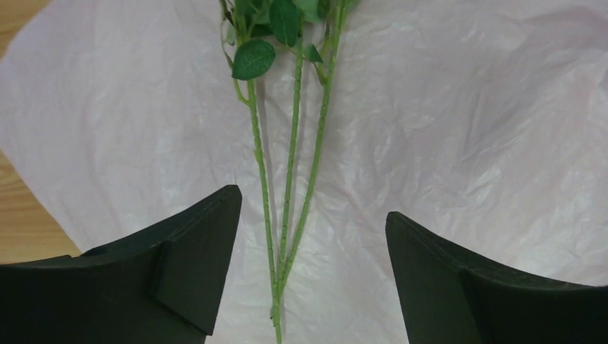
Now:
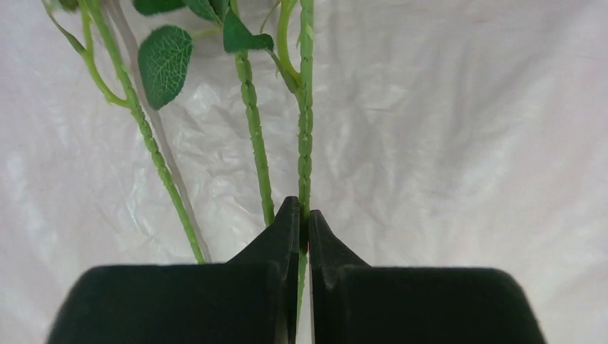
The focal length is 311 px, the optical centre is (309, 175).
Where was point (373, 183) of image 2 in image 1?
[403, 179]
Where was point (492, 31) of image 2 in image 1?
[494, 87]
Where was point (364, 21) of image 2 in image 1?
[410, 72]
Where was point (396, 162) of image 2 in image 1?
[422, 166]
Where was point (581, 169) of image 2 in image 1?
[555, 188]
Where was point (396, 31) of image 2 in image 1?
[430, 81]
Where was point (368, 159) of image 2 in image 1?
[402, 162]
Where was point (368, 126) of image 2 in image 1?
[405, 139]
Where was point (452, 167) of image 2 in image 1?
[460, 174]
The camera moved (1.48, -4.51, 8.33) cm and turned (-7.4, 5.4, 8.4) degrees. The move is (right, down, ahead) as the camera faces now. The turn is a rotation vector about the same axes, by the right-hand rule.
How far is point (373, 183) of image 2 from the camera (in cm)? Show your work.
In image 1: (403, 179)
Lens distortion: small
Corrected for the turn = (403, 179) rotated by (7.4, -5.4, -8.4) degrees = (369, 128)
Parallax in y = 128 - 183 = -55 px
Pixels from centre = 128 - 175 = -47 px
Depth = (focal length * move down - pixels from centre * move ahead) / parallax = (311 * (-4.51) - (-47) * 8.33) / (-55) = (-1402.61 - (-391.51)) / (-55) = -1011.1 / (-55) = 18.4 cm
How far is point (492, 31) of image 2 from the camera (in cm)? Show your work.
In image 1: (494, 87)
Lens distortion: small
Corrected for the turn = (494, 87) rotated by (7.4, -5.4, -8.4) degrees = (447, 23)
Parallax in x = 447 - 492 = -45 px
Pixels from centre = 447 - 309 = 138 px
Depth = (focal length * move right - pixels from centre * move ahead) / parallax = (311 * 1.48 - 138 * 8.33) / (-45) = (460.28 - 1149.54) / (-45) = -689.26 / (-45) = 15.3 cm
